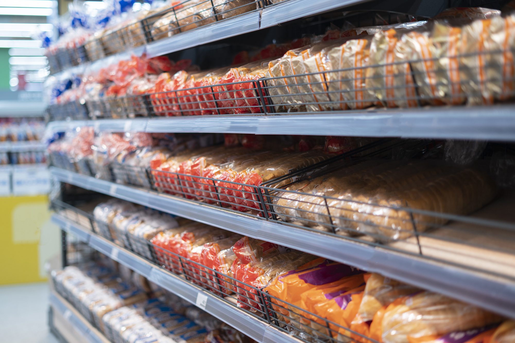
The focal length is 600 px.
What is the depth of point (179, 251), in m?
2.170
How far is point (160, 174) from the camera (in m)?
2.242
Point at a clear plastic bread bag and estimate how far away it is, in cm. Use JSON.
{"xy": [391, 69], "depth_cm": 135.2}
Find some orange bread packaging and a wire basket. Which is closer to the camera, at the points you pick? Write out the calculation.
Orange bread packaging: pixel (313, 284), depth ≈ 162.1 cm
Wire basket: pixel (210, 191), depth ≈ 189.5 cm
Comparison: 162.1 < 189.5
Closer: orange bread packaging
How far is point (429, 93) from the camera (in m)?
1.301
